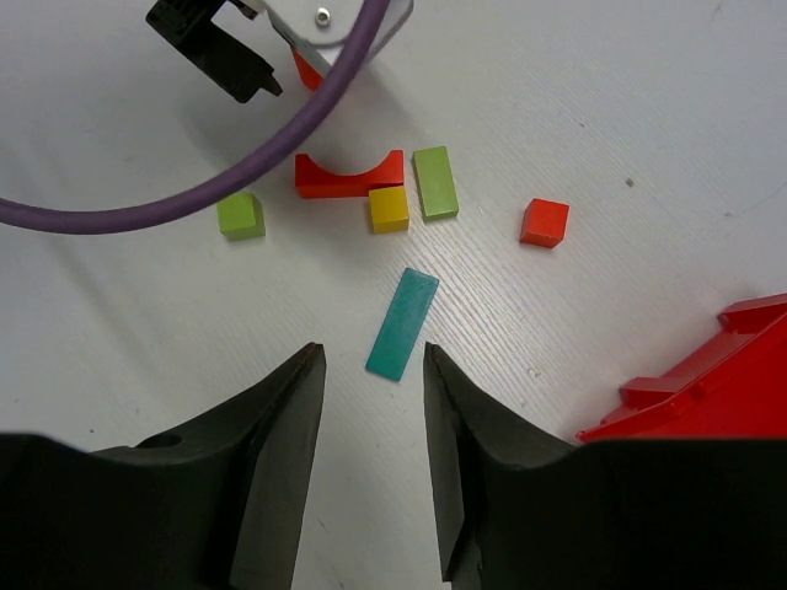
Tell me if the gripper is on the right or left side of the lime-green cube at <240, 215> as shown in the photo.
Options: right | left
right
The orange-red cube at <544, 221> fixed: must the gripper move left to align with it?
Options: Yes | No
No
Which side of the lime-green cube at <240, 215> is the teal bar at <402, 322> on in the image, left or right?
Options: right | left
right
